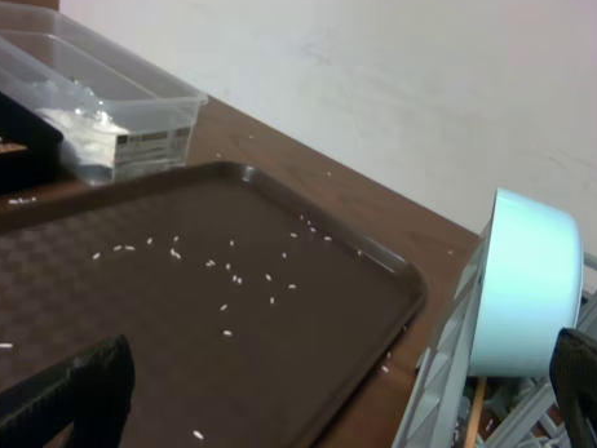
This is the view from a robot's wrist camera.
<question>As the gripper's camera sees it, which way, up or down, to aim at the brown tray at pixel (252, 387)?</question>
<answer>down</answer>
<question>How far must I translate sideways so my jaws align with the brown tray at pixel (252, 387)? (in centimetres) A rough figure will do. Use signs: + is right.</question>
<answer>-6</answer>
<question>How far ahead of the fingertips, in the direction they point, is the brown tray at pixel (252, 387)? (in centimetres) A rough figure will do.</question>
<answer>14</answer>
